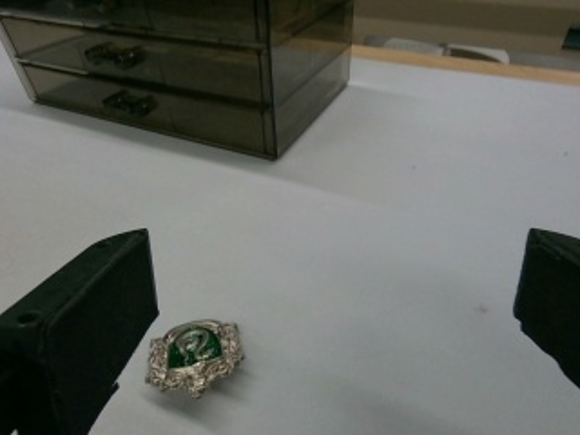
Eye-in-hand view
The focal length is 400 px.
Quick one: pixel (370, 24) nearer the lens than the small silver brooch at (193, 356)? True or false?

false

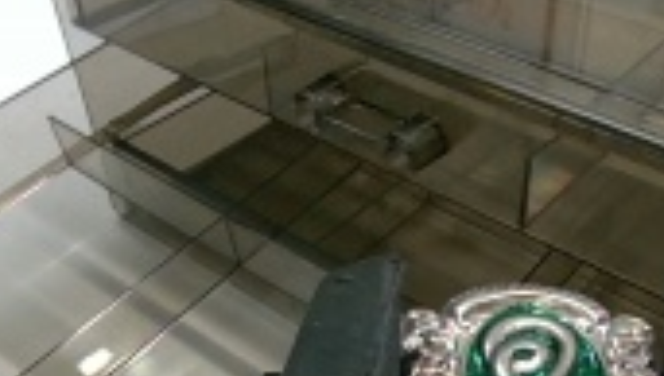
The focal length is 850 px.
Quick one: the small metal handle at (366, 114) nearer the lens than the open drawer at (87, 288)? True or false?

true

